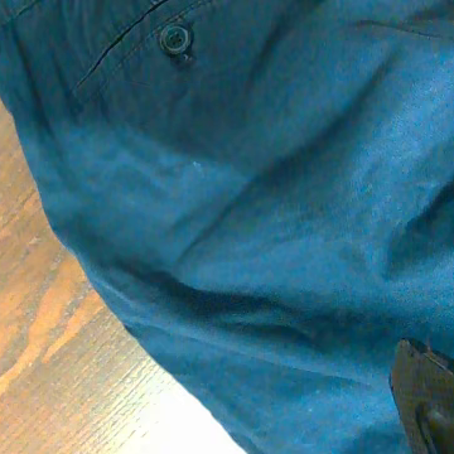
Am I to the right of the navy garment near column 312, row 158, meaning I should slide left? No
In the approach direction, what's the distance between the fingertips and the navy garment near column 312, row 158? 0.106 meters
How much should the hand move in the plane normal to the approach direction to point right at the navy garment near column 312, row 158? Right by 0.055 meters; up by 0.023 meters
